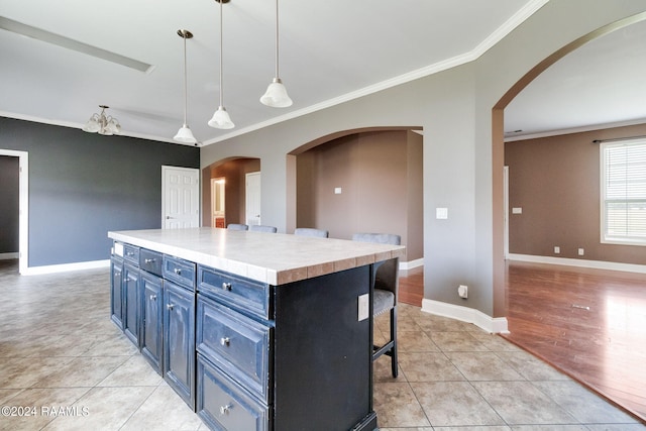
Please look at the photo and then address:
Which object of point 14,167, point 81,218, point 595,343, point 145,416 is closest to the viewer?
point 145,416

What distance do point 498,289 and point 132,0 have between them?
3814 millimetres

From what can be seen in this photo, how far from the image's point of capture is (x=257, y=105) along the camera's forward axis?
4.34 m

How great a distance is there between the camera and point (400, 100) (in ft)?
11.1

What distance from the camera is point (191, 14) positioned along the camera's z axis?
2.28m

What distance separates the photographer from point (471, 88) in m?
2.83

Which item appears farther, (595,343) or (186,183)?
(186,183)

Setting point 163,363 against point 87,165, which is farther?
point 87,165

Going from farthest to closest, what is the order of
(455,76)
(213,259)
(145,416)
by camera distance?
(455,76) → (145,416) → (213,259)

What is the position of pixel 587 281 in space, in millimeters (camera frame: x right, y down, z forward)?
(4136, 1024, 4488)

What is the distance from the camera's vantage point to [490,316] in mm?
2672

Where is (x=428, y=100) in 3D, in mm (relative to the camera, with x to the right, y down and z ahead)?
(1149, -1253, 3131)

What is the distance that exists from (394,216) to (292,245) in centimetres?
390

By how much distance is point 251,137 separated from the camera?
17.7 ft

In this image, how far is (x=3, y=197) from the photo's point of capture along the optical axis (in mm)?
6457

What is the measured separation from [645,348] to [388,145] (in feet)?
13.5

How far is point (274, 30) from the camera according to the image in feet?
8.19

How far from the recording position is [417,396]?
1.77m

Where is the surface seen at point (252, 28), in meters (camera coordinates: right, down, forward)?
(-0.60, -1.60, 2.46)

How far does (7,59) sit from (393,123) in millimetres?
4153

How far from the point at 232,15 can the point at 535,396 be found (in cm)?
342

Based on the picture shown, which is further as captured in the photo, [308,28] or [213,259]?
[308,28]

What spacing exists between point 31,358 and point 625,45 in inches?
227
